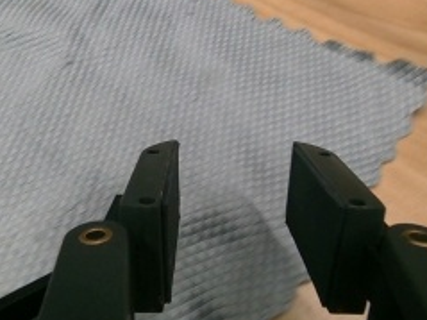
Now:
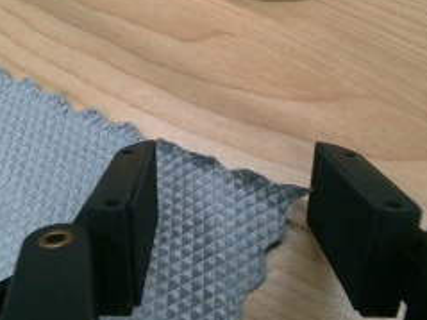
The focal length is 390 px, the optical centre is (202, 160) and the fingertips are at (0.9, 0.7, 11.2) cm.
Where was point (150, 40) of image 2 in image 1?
out of view
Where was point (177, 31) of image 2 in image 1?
out of view
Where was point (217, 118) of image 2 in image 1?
[367, 36]
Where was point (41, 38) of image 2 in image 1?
out of view
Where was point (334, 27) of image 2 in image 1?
out of view
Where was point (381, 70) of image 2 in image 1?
out of view
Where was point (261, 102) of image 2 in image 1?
[398, 30]
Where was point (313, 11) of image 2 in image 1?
out of view
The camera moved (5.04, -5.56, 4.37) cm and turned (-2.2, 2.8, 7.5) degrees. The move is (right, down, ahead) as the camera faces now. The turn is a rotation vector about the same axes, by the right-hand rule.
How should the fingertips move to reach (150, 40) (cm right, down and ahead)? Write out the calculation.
In image 1: out of view, so can't triangulate
Estimated depth: about 14.5 cm
Right of the camera = (x - centre x) * depth / focal length = (150 - 202) * 14.5 / 390 = -1.9 cm
Down from the camera = (y - centre y) * depth / focal length = (40 - 160) * 14.5 / 390 = -4.5 cm
From the fingertips = (right, down, depth) - fingertips = (-1.9, -4.5, 14.5) - (0.9, 0.7, 11.2) = (-2.8, -5.2, 3.3) cm
Would closing now pinch that exact spot? no
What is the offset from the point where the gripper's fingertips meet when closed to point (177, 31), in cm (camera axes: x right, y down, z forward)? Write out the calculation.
In image 1: out of view, so can't triangulate
Estimated depth: about 14.7 cm
Right of the camera = (x - centre x) * depth / focal length = (177 - 202) * 14.7 / 390 = -0.9 cm
Down from the camera = (y - centre y) * depth / focal length = (31 - 160) * 14.7 / 390 = -4.9 cm
From the fingertips = (right, down, depth) - fingertips = (-0.9, -4.9, 14.7) - (0.9, 0.7, 11.2) = (-1.8, -5.6, 3.5) cm
Would closing now pinch that exact spot? no
